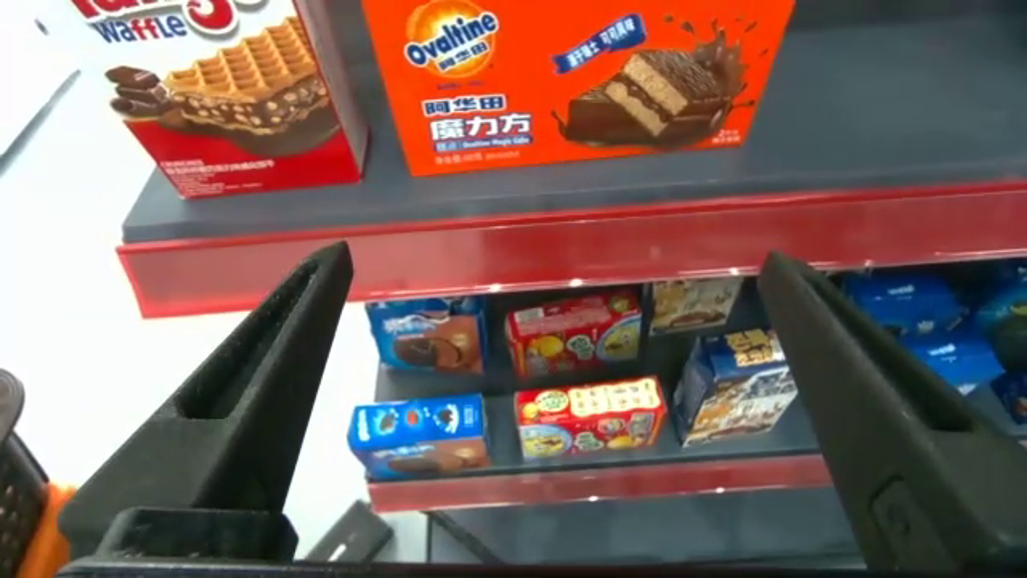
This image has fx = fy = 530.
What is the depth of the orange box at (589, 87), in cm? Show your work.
True size ≈ 17.2 cm
Edge pixels: (387, 87), (763, 87)
Size in pixels = 763 - 387 = 376 px
Distance from the camera = focal length × true size / size in pixels = 530 × 17.2 / 376 = 24.2 cm
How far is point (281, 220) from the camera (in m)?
0.264
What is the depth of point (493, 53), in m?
0.221
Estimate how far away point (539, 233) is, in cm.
26.0
